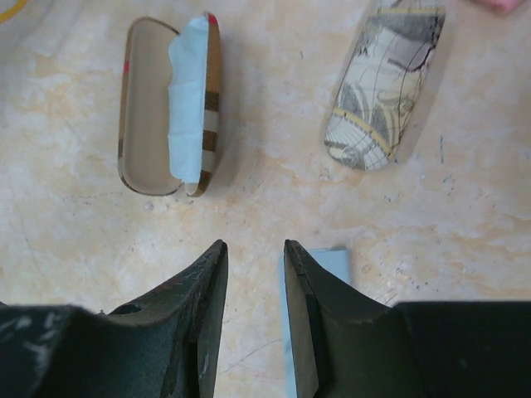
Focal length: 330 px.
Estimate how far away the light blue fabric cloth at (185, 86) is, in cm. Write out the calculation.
Real size ≈ 13.8 cm
Opposite edges: (181, 179), (189, 22)
Size in pixels = √((189 - 181)² + (179 - 22)²) = 157 px
Distance from the camera = focal length × real size / size in pixels = 330 × 13.8 / 157 = 29.0 cm
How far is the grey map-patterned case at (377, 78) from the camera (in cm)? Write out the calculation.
Real size ≈ 6.0 cm
Opposite edges: (347, 67), (418, 93)
Size in pixels = √((418 - 347)² + (93 - 67)²) = 76 px
Distance from the camera = focal length × real size / size in pixels = 330 × 6.0 / 76 = 26.1 cm
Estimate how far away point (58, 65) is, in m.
0.35
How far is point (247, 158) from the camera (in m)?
0.31
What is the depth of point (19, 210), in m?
0.34
